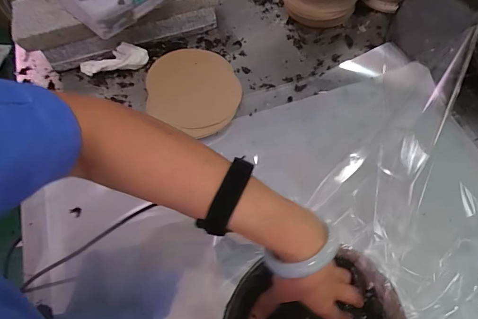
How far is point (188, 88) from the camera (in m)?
0.571
